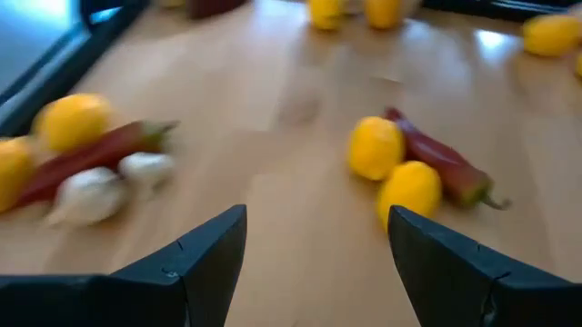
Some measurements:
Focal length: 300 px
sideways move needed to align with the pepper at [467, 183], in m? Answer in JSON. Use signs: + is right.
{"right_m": 0.144}
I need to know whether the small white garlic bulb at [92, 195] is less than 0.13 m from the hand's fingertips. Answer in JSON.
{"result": false}
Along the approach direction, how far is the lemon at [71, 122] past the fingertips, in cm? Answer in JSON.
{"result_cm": 17.2}
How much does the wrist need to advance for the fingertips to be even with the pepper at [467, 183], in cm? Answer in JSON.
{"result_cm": 14.2}
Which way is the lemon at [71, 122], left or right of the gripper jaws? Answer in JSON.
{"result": "left"}
